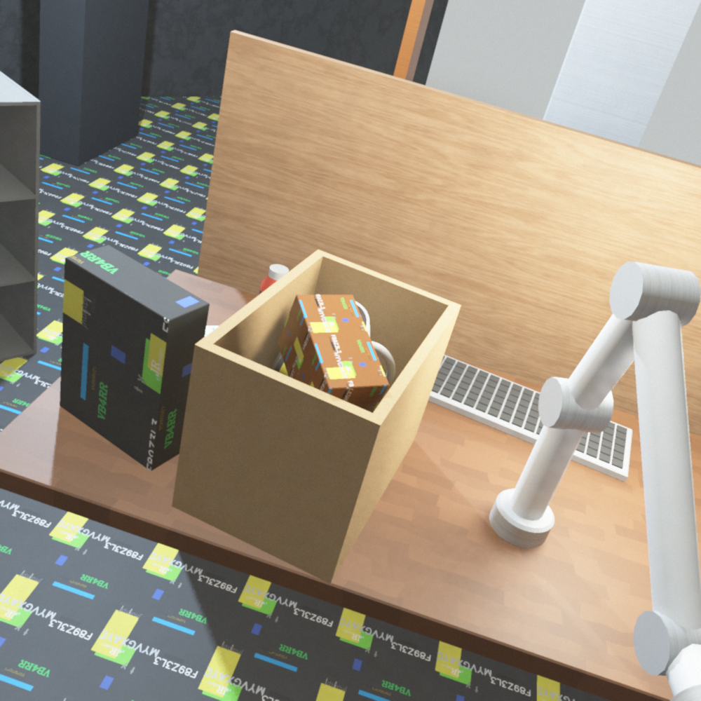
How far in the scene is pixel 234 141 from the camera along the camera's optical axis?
135.3cm

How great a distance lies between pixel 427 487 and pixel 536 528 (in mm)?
148

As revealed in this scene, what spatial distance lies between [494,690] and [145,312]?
48.67 inches

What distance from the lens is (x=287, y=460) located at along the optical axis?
0.775 m

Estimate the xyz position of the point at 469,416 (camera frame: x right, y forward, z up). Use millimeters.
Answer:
(177, 1149, -98)

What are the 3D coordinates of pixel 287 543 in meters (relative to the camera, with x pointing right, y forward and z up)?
(-0.067, 0.825, -0.207)

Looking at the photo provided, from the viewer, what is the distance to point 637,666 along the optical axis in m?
0.828

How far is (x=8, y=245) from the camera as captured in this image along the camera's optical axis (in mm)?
2188

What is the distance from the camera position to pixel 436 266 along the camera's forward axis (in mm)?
1381

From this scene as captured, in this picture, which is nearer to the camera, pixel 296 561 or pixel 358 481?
pixel 358 481

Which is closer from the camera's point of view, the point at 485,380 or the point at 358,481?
the point at 358,481

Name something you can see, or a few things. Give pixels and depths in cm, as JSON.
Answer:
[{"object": "box", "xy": [332, 350], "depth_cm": 76.7}]

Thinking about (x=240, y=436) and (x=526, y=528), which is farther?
(x=526, y=528)

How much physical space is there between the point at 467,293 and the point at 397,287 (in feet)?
1.473

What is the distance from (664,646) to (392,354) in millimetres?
472

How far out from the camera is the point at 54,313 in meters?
2.437

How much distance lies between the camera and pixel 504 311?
139.3cm

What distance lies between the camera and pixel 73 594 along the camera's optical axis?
159.9cm
